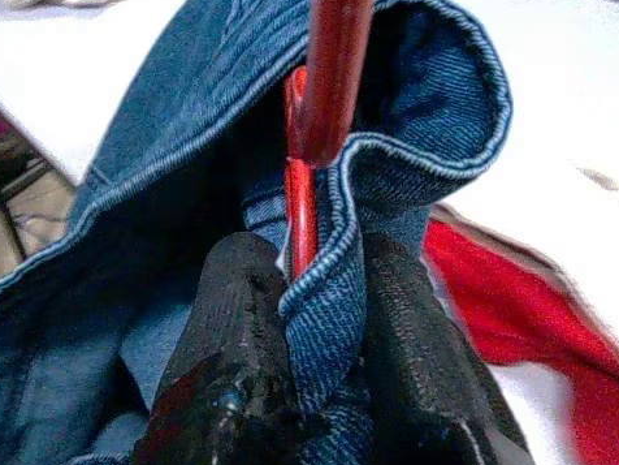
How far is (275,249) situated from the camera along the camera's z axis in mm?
87

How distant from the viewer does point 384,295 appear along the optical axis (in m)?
0.07

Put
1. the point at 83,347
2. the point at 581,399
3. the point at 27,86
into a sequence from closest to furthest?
the point at 83,347 < the point at 581,399 < the point at 27,86

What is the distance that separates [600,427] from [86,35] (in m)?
0.54

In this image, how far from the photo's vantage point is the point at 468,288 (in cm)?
27.1

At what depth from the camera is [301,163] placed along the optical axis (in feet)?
0.24

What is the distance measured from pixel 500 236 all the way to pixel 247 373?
0.24m

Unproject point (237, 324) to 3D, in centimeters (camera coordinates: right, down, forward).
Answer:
(-0.9, 1.1, 6.4)

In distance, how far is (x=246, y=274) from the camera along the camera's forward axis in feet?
0.24

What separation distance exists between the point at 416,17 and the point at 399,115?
0.056 feet

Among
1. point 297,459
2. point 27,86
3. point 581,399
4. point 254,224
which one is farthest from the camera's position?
point 27,86

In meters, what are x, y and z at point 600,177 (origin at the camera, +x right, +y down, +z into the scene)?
(0.175, -0.033, 0.327)

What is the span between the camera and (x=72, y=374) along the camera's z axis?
0.14 metres

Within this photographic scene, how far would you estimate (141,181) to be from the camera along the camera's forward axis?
0.332 ft

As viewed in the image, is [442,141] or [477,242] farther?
[477,242]

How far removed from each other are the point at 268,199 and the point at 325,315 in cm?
3.9

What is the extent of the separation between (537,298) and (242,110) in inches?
8.45

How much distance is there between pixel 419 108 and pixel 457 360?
42 millimetres

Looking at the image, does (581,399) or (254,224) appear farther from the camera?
(581,399)

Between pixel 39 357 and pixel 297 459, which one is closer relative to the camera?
pixel 297 459

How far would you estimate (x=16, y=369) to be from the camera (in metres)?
0.13

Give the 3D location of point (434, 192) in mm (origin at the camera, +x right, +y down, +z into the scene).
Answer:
(18, -6, 78)

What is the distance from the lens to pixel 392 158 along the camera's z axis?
0.07 meters
